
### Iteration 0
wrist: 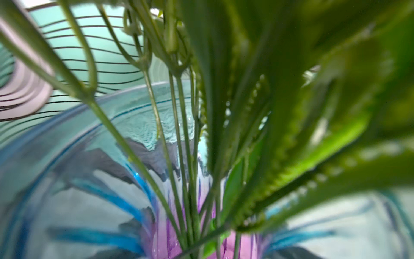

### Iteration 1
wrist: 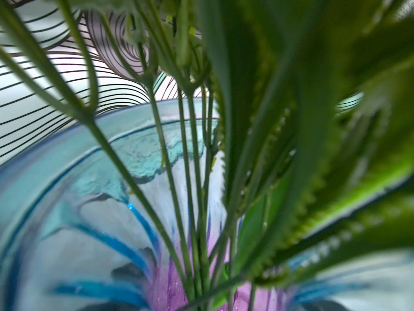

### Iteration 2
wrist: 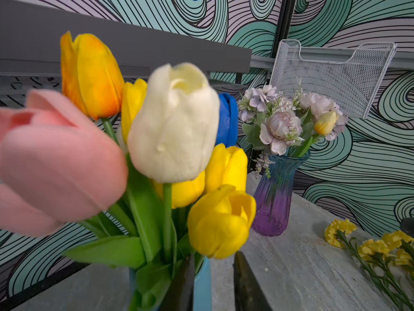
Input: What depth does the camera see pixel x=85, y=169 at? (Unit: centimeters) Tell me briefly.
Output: Looks like 6.5 cm.
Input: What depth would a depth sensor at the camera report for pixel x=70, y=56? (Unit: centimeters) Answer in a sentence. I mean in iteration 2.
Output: The depth is 9.8 cm.
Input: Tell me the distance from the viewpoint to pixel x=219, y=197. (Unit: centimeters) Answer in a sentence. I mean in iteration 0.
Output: Its depth is about 8.4 cm.
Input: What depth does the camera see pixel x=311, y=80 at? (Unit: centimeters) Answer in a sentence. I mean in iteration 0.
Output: Its depth is about 6.1 cm.
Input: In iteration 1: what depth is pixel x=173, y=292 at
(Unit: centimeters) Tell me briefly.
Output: 7.4 cm or so.
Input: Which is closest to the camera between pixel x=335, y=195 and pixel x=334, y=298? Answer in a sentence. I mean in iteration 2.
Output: Pixel x=334, y=298 is closer.
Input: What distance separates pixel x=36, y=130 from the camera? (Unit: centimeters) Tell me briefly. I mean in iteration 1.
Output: Roughly 26.2 cm from the viewpoint.
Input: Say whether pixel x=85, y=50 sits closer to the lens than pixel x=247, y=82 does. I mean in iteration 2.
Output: Yes
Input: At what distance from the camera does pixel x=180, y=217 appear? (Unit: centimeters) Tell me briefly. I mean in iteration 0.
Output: Close to 12.8 cm.
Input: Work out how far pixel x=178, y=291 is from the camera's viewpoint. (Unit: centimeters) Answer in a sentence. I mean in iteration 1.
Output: I'd estimate 20.4 cm.
